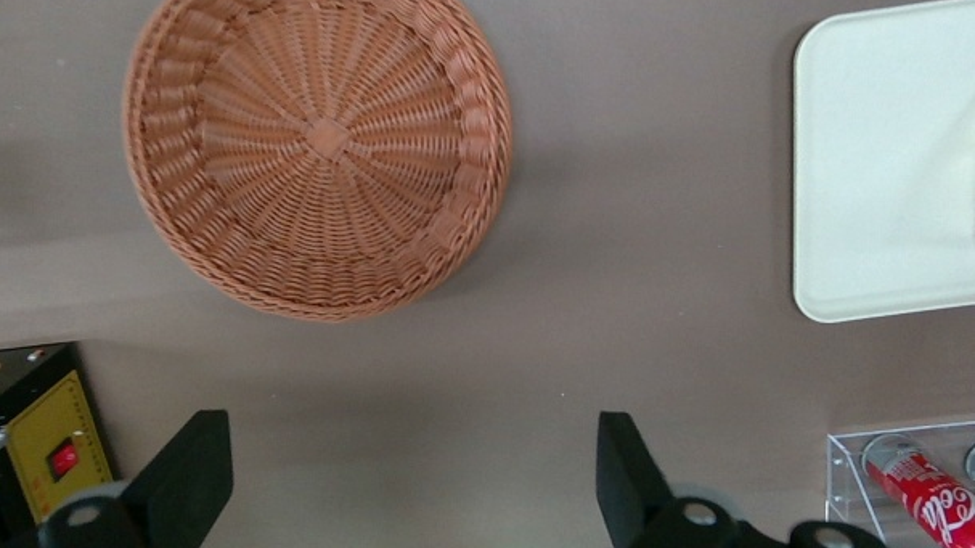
To reach the basket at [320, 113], the hand has to go left.
Moving straight along its axis, the tool tip reaches the level of the basket after 367 millimetres.
From the hand camera's perspective, the basket is offset from the gripper centerline by 82 millimetres up.
